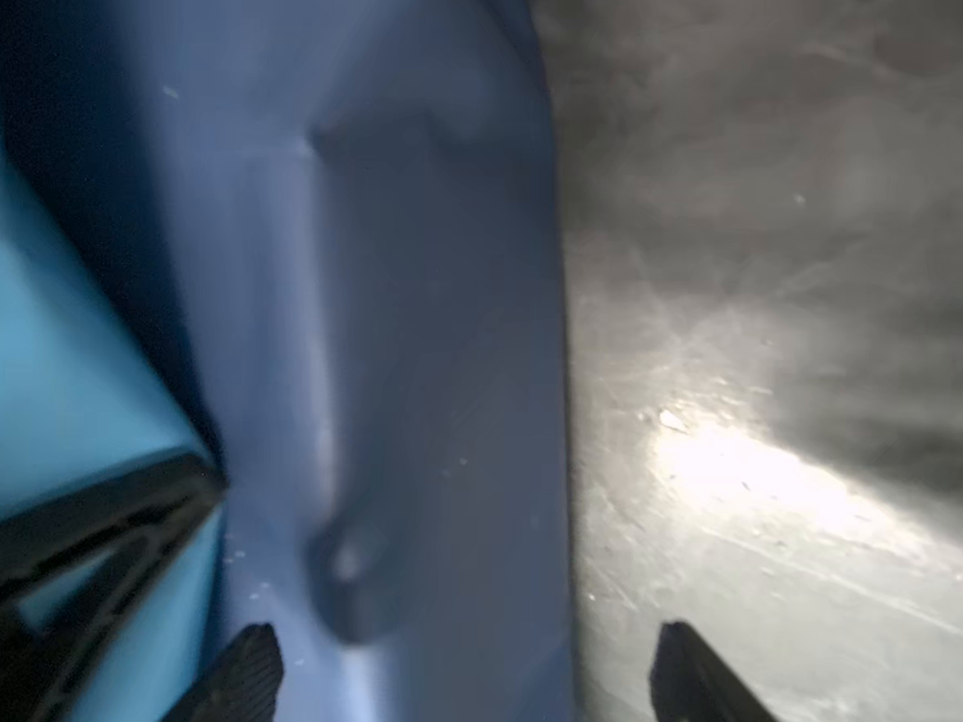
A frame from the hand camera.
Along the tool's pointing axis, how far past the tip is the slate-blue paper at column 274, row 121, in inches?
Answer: It's 0.7 in.
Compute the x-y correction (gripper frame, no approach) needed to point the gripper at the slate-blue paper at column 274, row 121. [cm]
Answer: It's 2.5 cm to the left and 7.8 cm up.
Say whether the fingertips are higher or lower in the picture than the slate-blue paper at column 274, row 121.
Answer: In the picture, the fingertips appear lower than the slate-blue paper at column 274, row 121.
